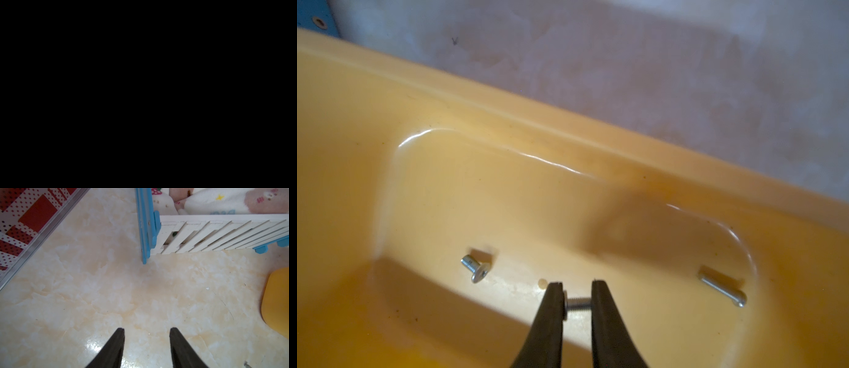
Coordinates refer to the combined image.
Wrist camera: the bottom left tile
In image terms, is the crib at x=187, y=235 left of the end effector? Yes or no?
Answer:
No.
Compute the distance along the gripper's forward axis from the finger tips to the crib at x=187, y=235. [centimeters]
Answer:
Approximately 9.5 cm.
